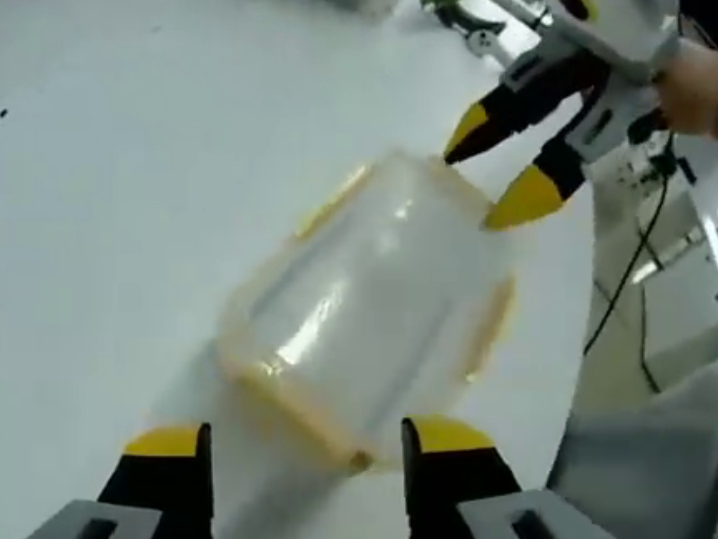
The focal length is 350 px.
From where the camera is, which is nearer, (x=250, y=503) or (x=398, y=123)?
(x=250, y=503)

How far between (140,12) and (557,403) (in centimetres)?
66.0

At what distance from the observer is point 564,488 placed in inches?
9.62

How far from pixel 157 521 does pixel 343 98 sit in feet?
1.226

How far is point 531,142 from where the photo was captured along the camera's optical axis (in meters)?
0.489

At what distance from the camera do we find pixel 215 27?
334 millimetres

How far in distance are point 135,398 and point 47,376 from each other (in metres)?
0.058

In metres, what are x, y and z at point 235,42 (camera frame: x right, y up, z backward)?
(-0.135, 0.265, -0.330)

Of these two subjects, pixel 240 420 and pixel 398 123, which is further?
pixel 398 123

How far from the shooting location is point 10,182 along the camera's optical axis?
0.163 meters

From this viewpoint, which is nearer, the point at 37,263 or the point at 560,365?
the point at 37,263

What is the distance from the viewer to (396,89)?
1.292ft

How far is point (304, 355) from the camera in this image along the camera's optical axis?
20.8 cm

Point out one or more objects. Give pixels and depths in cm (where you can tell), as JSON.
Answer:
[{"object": "clear plastic food container", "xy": [369, 306]}, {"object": "white round table", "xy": [19, 190], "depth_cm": 16.4}]

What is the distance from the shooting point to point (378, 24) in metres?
0.494

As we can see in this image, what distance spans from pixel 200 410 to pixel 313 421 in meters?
0.065

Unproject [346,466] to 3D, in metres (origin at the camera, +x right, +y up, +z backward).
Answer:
(-0.004, -0.117, -0.187)

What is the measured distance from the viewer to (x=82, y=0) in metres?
0.284
